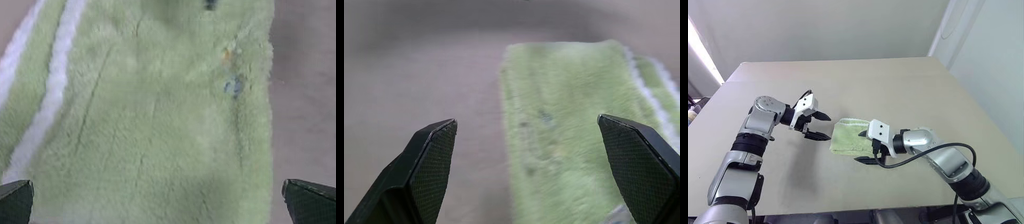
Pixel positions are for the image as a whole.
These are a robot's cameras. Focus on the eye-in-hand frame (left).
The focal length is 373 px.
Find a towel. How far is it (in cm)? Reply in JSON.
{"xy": [151, 137], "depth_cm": 15.4}
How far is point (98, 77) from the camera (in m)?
0.167
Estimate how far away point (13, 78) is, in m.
0.172
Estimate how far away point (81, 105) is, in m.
0.162
